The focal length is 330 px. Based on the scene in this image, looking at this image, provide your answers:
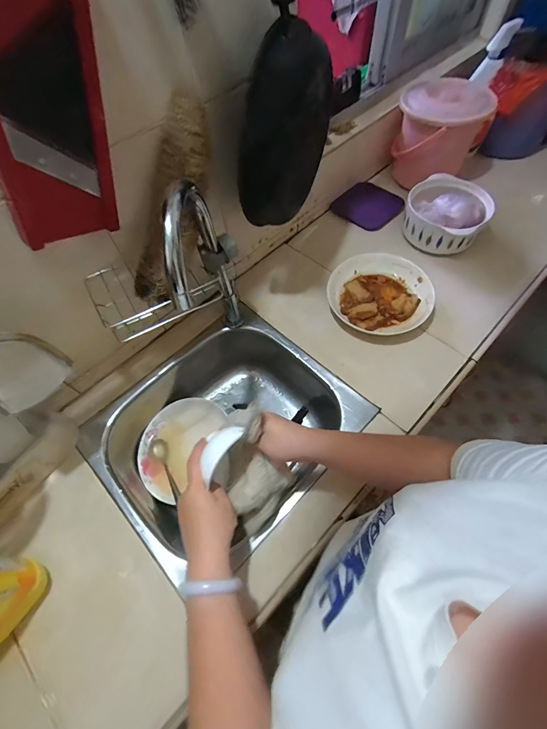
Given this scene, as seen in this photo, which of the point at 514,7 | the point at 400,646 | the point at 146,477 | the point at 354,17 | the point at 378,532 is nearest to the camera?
the point at 400,646

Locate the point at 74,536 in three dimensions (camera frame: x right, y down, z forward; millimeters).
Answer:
(-319, 274, 527)

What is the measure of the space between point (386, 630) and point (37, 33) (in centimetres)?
54.3

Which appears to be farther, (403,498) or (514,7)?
(514,7)

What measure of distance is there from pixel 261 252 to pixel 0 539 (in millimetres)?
718

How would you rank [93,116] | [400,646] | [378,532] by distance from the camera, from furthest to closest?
[93,116]
[378,532]
[400,646]

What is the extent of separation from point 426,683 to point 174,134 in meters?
0.592

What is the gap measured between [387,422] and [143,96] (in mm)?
589

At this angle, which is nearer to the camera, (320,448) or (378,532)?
(378,532)

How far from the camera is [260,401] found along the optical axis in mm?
769

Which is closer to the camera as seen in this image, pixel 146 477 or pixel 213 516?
pixel 213 516

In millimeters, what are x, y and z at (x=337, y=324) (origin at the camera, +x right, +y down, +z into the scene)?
(133, -83, 684)

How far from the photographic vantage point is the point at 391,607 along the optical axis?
0.763 ft

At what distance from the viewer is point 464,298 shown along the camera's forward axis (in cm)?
69.5

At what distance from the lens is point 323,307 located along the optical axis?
2.335 feet

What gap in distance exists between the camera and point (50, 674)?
1.441 ft

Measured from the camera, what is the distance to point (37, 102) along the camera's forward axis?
31.1 centimetres

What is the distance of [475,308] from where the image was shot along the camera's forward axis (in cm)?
69.4

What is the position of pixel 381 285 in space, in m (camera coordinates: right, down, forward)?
(0.235, -0.172, 0.715)

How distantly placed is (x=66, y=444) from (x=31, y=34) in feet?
1.747

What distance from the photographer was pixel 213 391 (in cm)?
79.8

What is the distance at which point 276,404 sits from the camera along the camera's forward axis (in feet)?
2.482

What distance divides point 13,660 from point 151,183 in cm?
67.3
